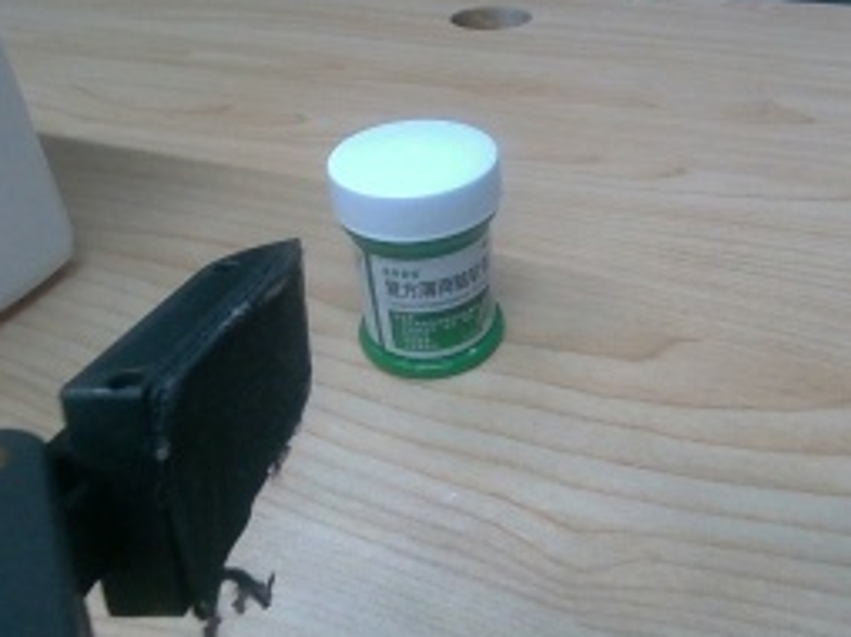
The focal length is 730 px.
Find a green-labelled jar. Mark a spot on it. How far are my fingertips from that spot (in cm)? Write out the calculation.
Where the fingertips would meet: at (575, 293), depth: about 11.2 cm
Green-labelled jar: at (413, 172), depth: about 16.6 cm
Forward = object depth - fingertip depth = 16.6 - 11.2 = 5.4 cm
Right of the fingertips: about -3.3 cm
Down from the fingertips: about -2.4 cm
Distance = sqrt(forward^2 + right^2 + down^2) = sqrt(5.4^2 + (-3.3)^2 + (-2.4)^2) = 6.8 cm
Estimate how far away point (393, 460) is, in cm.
16.5
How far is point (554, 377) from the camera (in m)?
0.187
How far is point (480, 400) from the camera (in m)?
0.181
